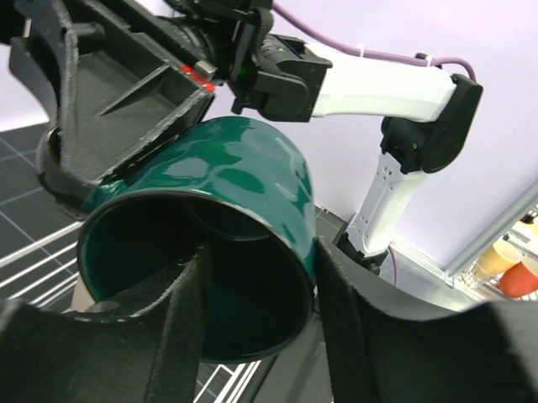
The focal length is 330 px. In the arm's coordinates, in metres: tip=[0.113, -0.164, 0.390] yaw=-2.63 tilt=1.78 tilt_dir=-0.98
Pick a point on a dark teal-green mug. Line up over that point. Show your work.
Dark teal-green mug: at (244, 164)
Going straight down, the gripper lands at: (262, 243)
Gap right in the image ≈ -0.021 m
Gap up in the image ≈ -0.001 m
Image right, in the arm's axes = (cos(yaw), sin(yaw)) = (cos(-2.63), sin(-2.63)) = (-0.872, -0.490)
Image up, in the arm's axes = (-sin(yaw), cos(yaw)) = (0.490, -0.872)
Move = gap right * image right + gap up * image up = -0.021 * (-0.872, -0.490) + (-0.001) * (0.490, -0.872) = (0.018, 0.011) m
New position = tip + move = (0.113, -0.164) + (0.018, 0.011) = (0.131, -0.153) m
Length of the move = sqrt(0.018^2 + 0.011^2) = 0.021 m
Lined up already (within 0.02 m)? 0.021 >= 0.02, so no
